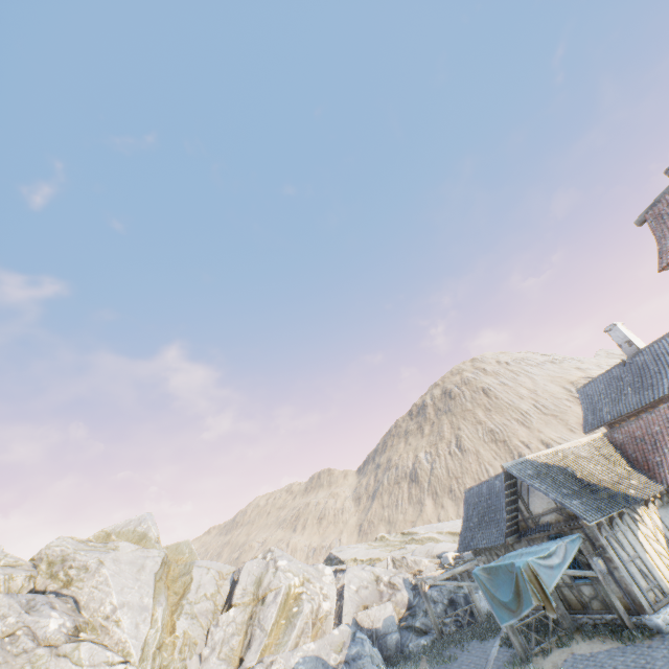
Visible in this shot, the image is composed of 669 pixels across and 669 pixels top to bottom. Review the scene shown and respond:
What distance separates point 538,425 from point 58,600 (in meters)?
82.0

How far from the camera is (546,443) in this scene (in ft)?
220

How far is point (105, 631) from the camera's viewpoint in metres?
17.3

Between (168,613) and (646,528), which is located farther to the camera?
(168,613)

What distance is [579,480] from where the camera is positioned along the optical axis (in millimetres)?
15258

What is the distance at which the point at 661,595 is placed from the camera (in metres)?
12.1

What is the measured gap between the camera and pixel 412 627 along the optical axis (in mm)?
19938

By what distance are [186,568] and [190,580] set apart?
1.22 meters

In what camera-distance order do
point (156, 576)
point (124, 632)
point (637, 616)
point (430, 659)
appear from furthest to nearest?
1. point (156, 576)
2. point (124, 632)
3. point (430, 659)
4. point (637, 616)

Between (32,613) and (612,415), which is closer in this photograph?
(32,613)

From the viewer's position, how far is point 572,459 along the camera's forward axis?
16.8 meters

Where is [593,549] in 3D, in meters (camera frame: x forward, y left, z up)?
(13.20, -10.21, -8.48)

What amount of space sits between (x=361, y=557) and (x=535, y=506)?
23.5 m

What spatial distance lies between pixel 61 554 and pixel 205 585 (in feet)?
29.8

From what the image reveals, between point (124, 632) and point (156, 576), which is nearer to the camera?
point (124, 632)

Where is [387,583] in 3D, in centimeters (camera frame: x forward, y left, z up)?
(2384, -376, -1777)

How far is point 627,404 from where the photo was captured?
20.6 m

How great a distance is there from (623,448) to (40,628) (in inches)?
1191

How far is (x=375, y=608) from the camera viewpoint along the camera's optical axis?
21.2 metres

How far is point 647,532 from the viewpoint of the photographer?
44.7 ft

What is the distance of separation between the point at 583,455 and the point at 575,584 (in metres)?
5.93

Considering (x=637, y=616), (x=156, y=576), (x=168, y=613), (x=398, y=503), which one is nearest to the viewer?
(x=637, y=616)

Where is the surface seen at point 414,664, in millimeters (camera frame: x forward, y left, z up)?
(16000, -3825, -15775)
